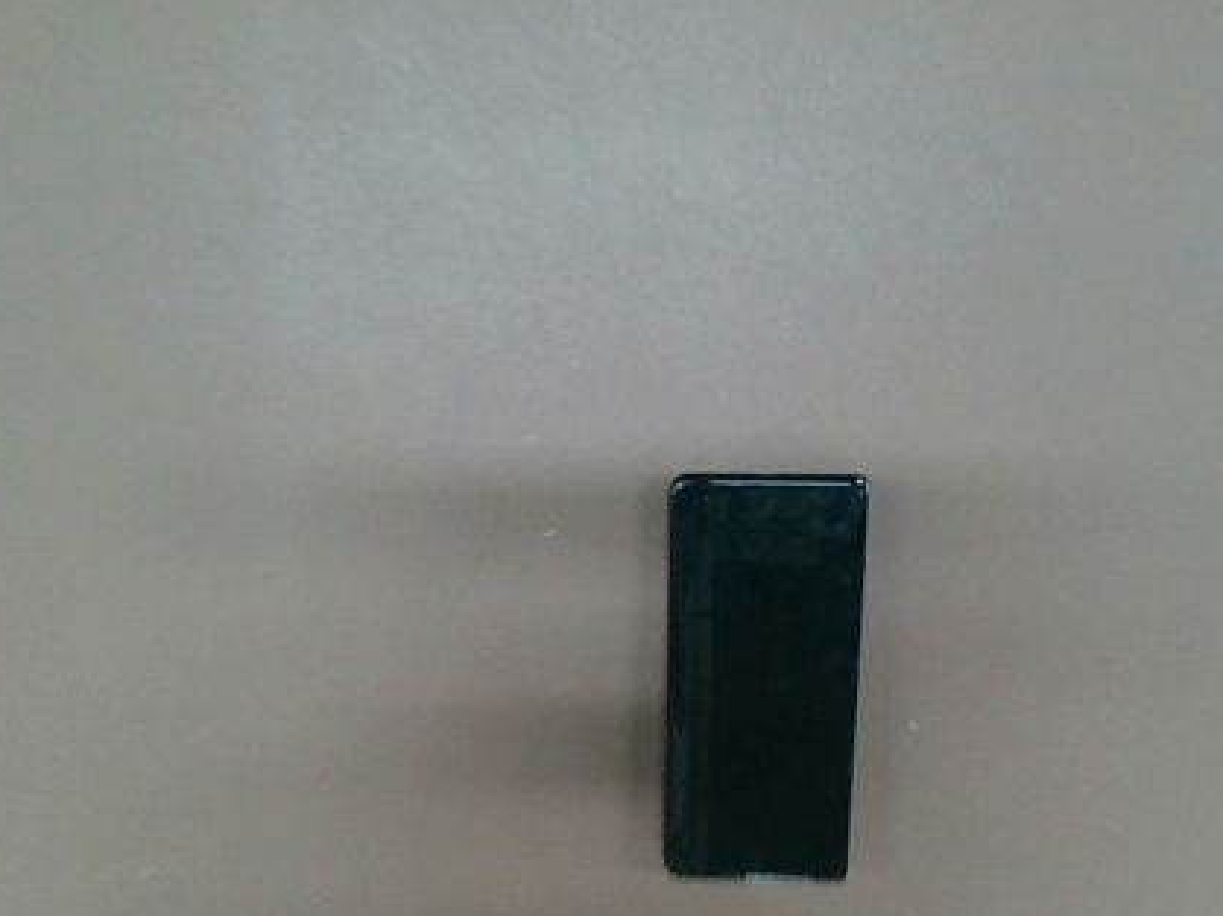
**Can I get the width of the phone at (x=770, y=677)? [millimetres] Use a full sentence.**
The real width of the phone at (x=770, y=677) is roughly 71mm.

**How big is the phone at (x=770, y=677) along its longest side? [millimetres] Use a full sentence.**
Lengthwise, the phone at (x=770, y=677) comes in at around 153mm.

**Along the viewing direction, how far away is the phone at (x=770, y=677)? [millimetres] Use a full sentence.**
In camera coordinates, the phone at (x=770, y=677) has a depth of 416mm.

